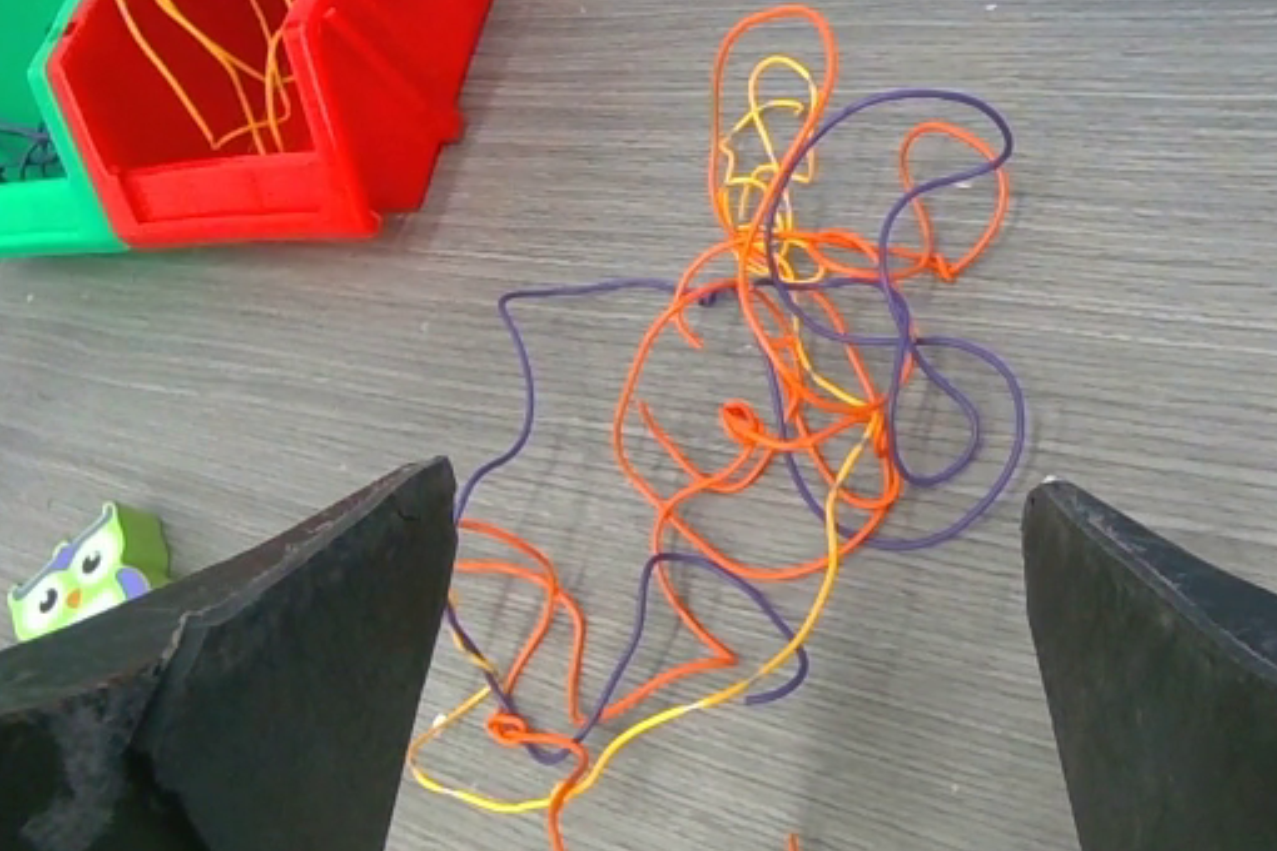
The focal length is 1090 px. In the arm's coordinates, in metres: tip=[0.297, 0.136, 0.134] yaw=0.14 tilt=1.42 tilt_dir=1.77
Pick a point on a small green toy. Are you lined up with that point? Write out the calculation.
Small green toy: at (103, 571)
Going straight down, the gripper lands at: (944, 696)
Error right in the image ≈ -0.261 m
Error up in the image ≈ 0.057 m
Image right, in the arm's axes = (cos(yaw), sin(yaw)) = (cos(0.14), sin(0.14)) = (0.990, 0.140)
Image up, in the arm's axes = (-sin(yaw), cos(yaw)) = (-0.140, 0.990)
Move = error right · image right + error up · image up = -0.261 · (0.990, 0.140) + 0.057 · (-0.140, 0.990) = (-0.266, 0.020) m
New position = tip + move = (0.297, 0.136) + (-0.266, 0.020) = (0.031, 0.156) m
Distance to move = √((-0.266)² + 0.020²) = 0.267 m
Lined up (within 0.02 m)? 0.267 ≥ 0.02, so no
